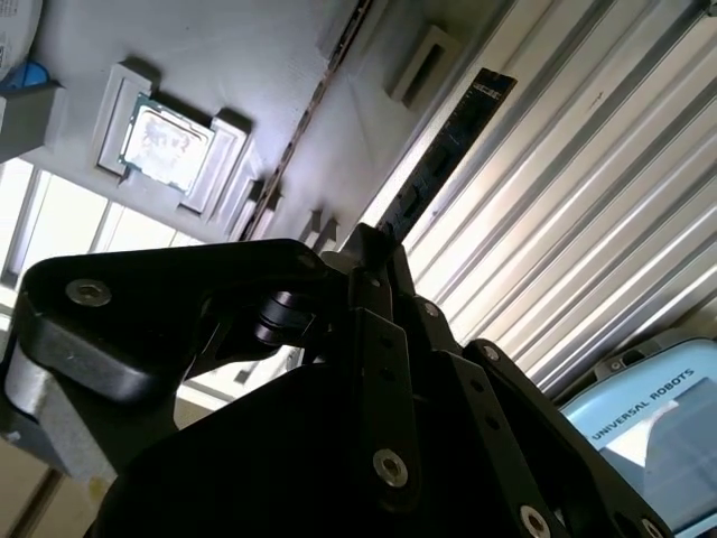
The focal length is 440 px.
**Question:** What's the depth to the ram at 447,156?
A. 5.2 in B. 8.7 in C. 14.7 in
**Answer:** A.

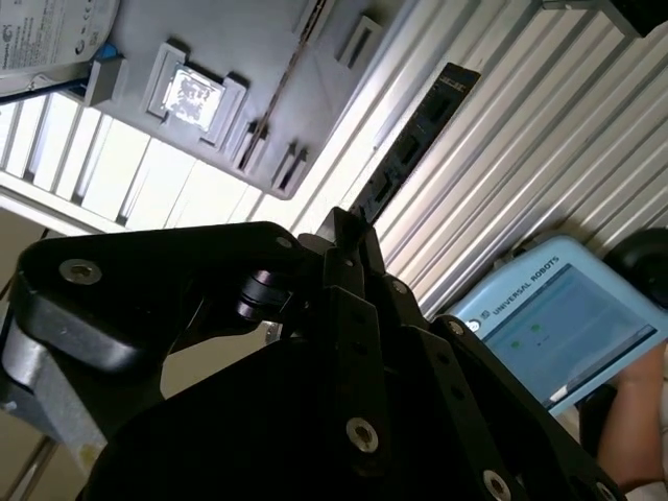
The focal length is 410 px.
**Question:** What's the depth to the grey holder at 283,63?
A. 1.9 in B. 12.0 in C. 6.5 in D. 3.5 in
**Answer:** B.

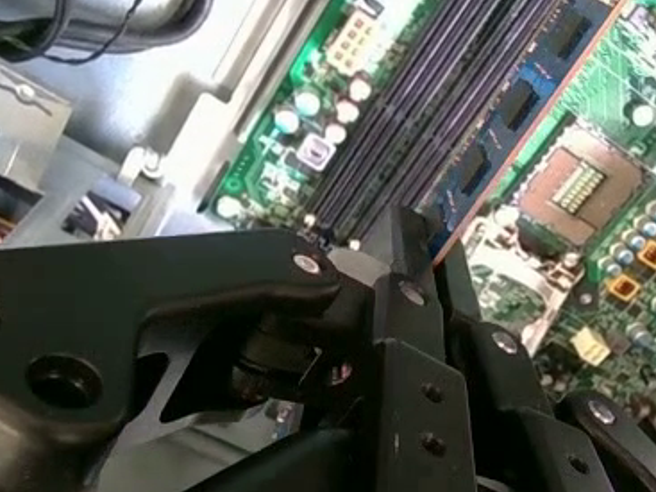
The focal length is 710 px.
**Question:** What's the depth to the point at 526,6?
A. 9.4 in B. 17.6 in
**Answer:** A.

